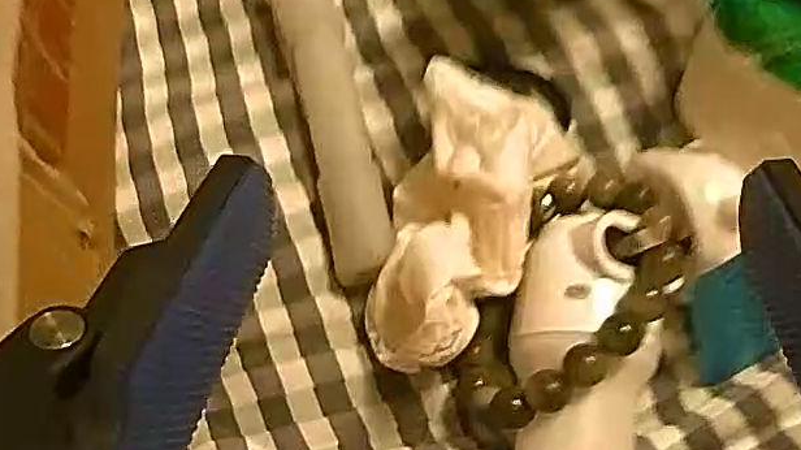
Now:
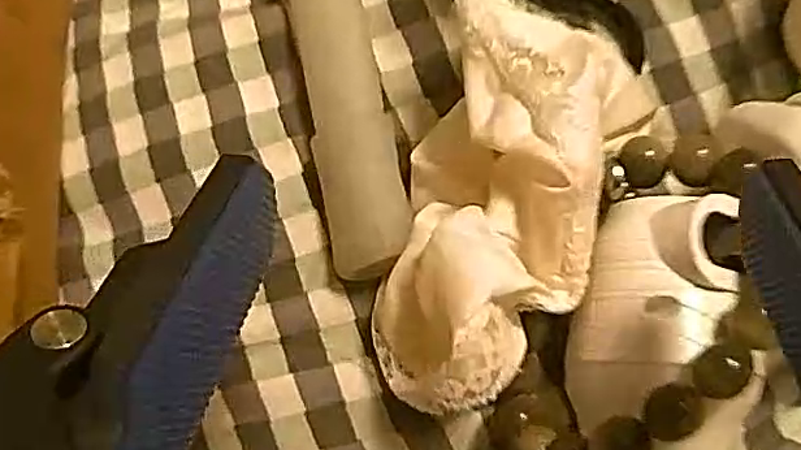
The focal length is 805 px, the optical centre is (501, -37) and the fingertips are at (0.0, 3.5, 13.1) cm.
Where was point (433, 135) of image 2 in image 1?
[409, 176]
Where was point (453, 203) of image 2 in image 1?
[423, 222]
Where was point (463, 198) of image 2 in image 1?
[431, 218]
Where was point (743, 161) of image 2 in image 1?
[638, 191]
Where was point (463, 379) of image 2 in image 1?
[433, 338]
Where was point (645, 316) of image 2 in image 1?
[565, 299]
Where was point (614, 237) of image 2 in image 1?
[543, 244]
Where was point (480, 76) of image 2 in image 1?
[443, 129]
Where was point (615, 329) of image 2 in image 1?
[543, 310]
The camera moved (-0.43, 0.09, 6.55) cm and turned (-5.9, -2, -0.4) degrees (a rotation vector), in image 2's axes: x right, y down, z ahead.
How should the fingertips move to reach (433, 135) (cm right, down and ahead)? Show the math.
In image 1: (409, 176)
Lens distortion: too large to triangulate
Depth ≈ 18.6 cm
Right of the camera = (x − centre x) × depth / focal length = (433 − 501) × 18.6 / 805 = -1.6 cm
Down from the camera = (y − centre y) × depth / focal length = (135 − (-37)) × 18.6 / 805 = 4.0 cm
Offset = (right, down, depth) − fingertips = (-1.6, 4.0, 18.6) − (0.0, 3.5, 13.1) = (-1.6, 0.5, 5.5) cm
Between the fingers? no
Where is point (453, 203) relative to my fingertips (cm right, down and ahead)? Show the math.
In image 1: (423, 222)
Lens distortion: too large to triangulate
Depth ≈ 16.9 cm
Right of the camera ≈ -1.0 cm
Down from the camera ≈ 5.2 cm
Offset = (right, down, depth) − fingertips = (-1.0, 5.2, 16.9) − (0.0, 3.5, 13.1) = (-1.0, 1.7, 3.8) cm
Between the fingers? no
